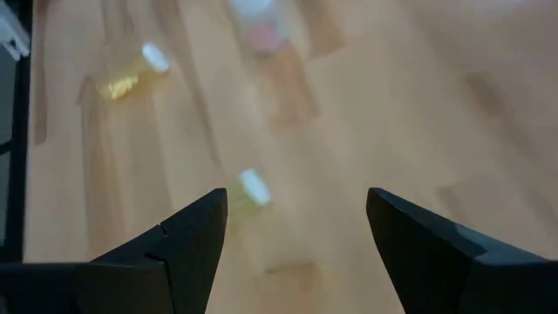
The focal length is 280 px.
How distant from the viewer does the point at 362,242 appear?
0.585 feet

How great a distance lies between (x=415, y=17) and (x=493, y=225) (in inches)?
6.37

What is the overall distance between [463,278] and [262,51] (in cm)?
22.5

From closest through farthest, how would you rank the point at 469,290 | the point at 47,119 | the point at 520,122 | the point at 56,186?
the point at 469,290, the point at 520,122, the point at 56,186, the point at 47,119

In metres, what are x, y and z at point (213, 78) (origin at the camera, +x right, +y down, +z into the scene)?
(-0.057, -0.066, 0.250)

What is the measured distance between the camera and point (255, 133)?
222 millimetres

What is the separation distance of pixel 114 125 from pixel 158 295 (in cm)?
24.7

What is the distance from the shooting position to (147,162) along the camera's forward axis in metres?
0.237

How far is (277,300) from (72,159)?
0.224 meters

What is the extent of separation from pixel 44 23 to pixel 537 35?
1.618 feet

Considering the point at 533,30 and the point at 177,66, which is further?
the point at 177,66

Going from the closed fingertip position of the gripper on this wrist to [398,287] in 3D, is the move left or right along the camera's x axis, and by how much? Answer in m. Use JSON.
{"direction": "right", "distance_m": 0.029}

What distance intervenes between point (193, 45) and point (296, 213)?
18.7 cm

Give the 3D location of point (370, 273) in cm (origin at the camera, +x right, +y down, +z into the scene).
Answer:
(5.7, 7.3, 17.1)

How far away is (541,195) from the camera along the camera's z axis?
0.163 m

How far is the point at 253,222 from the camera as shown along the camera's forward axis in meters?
0.199

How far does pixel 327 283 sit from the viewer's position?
0.175 metres

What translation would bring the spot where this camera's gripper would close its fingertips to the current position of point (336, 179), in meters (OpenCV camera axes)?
(0.030, -0.001, 0.086)

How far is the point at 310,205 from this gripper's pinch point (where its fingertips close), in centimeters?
8.7

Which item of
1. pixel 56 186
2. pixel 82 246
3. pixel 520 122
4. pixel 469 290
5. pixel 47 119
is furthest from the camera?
pixel 47 119

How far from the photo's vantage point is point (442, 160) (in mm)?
183

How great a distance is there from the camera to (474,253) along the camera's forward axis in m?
0.061

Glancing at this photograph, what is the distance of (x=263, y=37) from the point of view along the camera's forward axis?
25.1cm

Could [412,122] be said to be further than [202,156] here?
No

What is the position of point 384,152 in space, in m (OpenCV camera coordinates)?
(0.074, -0.001, 0.193)

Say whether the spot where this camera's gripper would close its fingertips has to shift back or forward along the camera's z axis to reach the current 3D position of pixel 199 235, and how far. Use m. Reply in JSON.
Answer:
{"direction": "back", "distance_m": 0.035}

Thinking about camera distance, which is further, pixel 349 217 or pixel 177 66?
pixel 177 66
